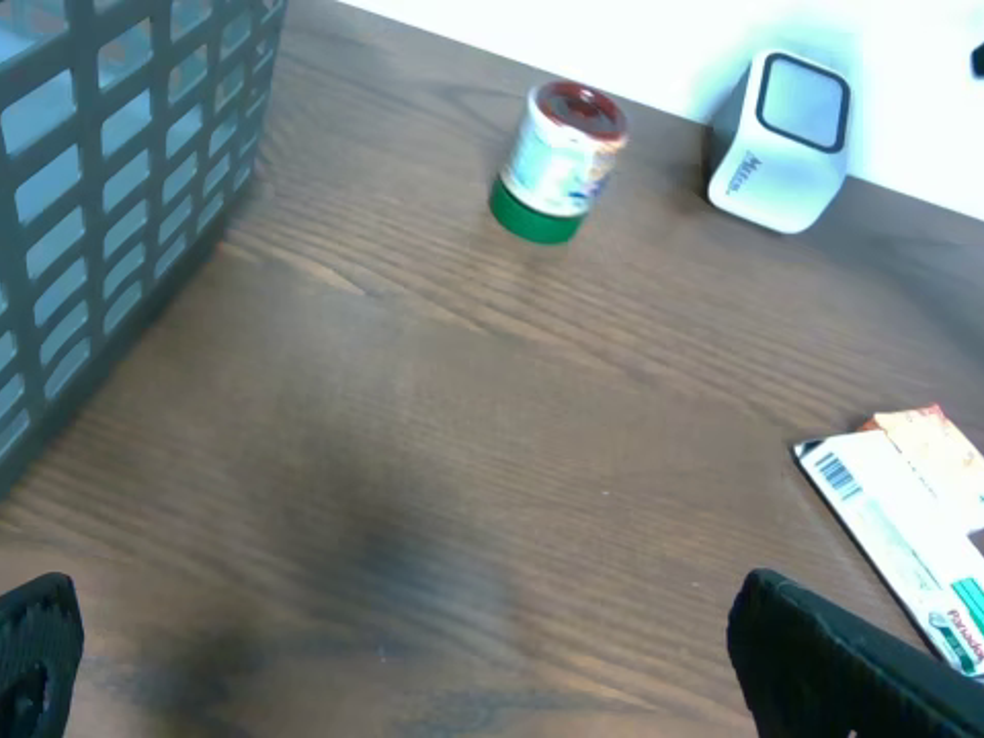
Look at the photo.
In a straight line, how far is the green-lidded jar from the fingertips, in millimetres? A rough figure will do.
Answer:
359
